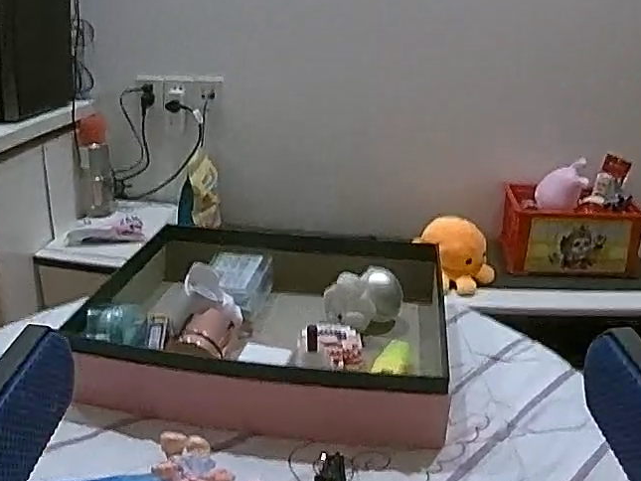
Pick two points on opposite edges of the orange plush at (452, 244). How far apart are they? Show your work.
Physical span ≈ 17.3 cm
Edges: (437, 218), (477, 286)
Apparent span = √((477 − 437)² + (286 − 218)²) = 79 px
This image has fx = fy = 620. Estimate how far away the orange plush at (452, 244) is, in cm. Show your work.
Distance from the camera = focal length × physical span ÷ apparent span = 620 × 17.3 ÷ 79 = 135.8 cm
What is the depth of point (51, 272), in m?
1.29
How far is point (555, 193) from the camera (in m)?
1.33
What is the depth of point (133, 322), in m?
0.44
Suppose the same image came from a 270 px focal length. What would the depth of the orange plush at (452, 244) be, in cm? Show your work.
Distance from the camera = focal length × physical span ÷ apparent span = 270 × 17.3 ÷ 79 = 59.1 cm
